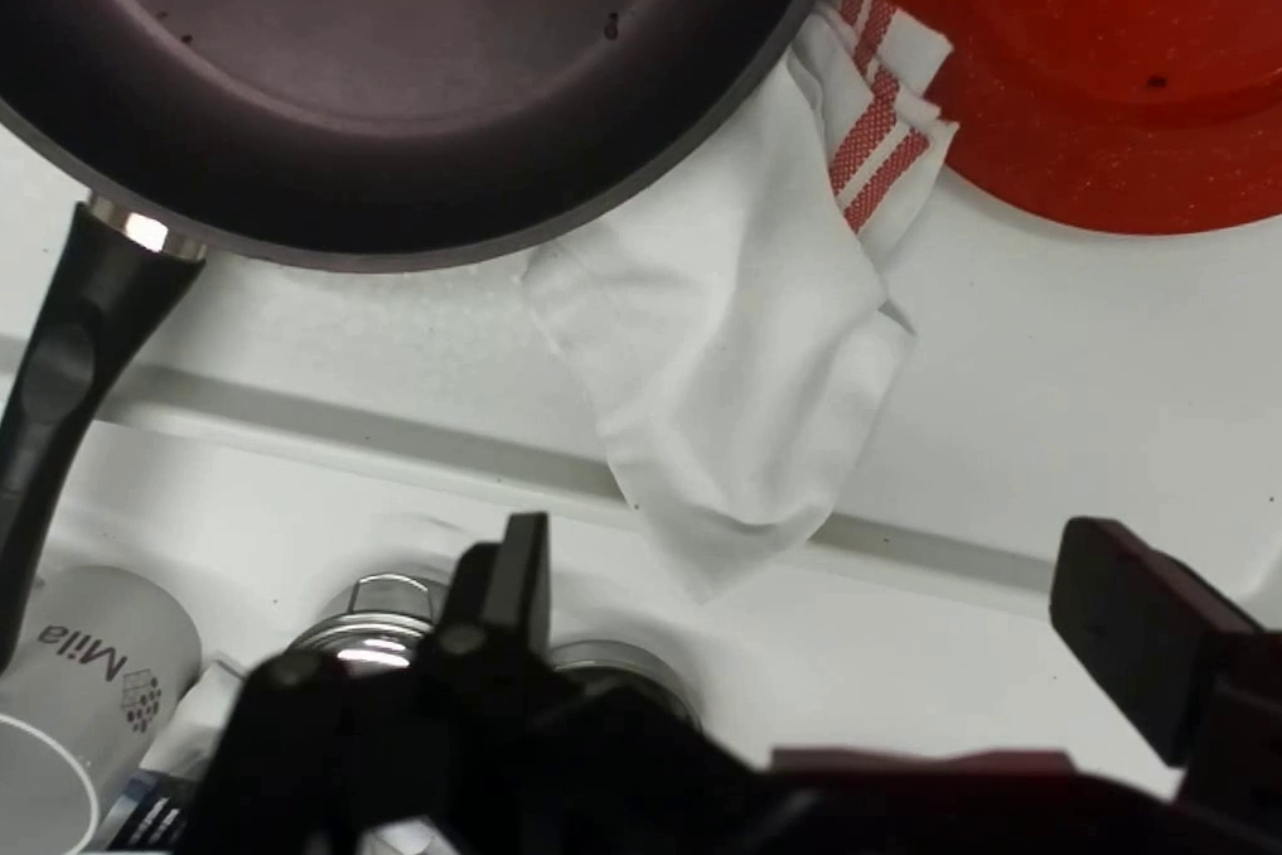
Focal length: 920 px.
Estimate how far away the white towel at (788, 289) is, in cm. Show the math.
Actual size ≈ 16.7 cm
Opposite edges: (606, 452), (946, 149)
Apparent size = √((946 − 606)² + (452 − 149)²) = 455 px
Distance = focal length × actual size ÷ apparent size = 920 × 16.7 ÷ 455 = 33.8 cm
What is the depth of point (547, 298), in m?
0.346
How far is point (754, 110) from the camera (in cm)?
30.5
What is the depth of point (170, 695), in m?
0.416
